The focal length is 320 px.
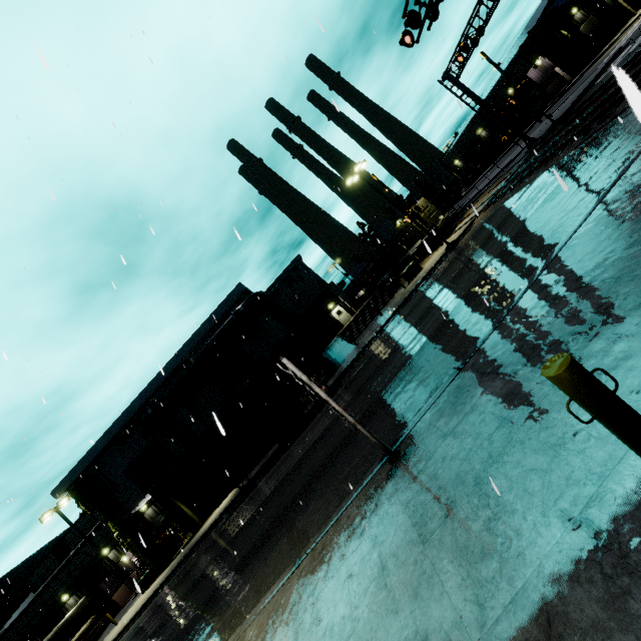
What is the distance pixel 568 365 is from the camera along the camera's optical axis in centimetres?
209

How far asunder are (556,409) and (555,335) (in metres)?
1.50

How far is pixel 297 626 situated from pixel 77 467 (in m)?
28.4

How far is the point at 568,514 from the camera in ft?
8.80

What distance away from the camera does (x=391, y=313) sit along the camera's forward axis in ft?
74.9

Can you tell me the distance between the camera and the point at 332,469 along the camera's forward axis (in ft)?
31.7

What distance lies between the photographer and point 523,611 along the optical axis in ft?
8.01

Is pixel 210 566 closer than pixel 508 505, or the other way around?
pixel 508 505

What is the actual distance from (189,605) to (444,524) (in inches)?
524

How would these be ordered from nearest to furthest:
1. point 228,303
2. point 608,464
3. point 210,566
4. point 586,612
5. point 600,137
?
point 586,612
point 608,464
point 600,137
point 210,566
point 228,303

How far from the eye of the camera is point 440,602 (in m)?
3.08

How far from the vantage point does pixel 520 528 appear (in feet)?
9.67

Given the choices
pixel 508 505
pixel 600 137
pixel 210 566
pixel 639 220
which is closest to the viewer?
pixel 508 505

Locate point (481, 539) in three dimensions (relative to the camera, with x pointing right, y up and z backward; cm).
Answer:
(161, -219, -321)

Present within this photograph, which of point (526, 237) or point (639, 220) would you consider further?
point (526, 237)

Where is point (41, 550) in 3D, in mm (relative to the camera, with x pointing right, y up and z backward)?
(-45773, -37720, -52594)

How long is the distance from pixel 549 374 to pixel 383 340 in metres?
17.2

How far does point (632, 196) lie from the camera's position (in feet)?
18.8

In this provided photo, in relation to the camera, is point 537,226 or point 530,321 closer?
point 530,321

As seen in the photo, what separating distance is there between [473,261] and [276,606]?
13.6 metres

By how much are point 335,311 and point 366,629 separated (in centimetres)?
3760

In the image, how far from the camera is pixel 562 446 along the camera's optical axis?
321 cm

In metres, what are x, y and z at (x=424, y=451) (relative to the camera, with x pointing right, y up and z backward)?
(1.74, -2.19, -5.37)
